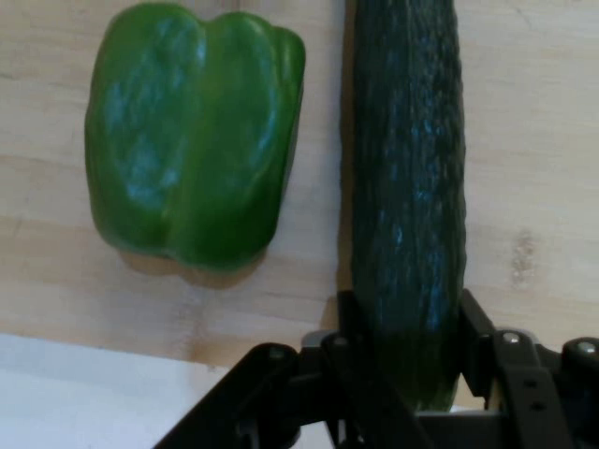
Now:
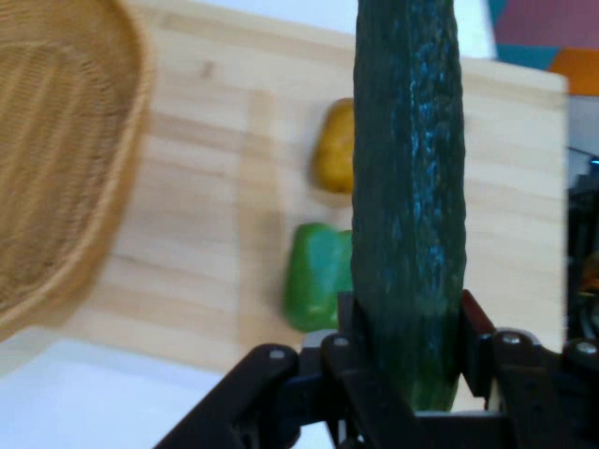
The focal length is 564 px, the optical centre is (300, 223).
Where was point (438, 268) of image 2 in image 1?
moved
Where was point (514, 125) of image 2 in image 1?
out of view
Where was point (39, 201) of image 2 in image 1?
out of view
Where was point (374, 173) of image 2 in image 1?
moved
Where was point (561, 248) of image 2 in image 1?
out of view
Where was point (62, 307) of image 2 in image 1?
out of view
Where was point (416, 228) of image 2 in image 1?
moved
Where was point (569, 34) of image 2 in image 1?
out of view
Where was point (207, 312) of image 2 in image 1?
out of view
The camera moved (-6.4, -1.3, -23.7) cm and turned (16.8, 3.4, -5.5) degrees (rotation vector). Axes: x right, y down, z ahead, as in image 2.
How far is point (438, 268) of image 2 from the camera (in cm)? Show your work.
In image 1: it moved, so can't triangulate
Depth ≈ 15.4 cm
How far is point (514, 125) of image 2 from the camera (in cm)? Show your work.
In image 1: out of view, so can't triangulate
Depth ≈ 53.0 cm
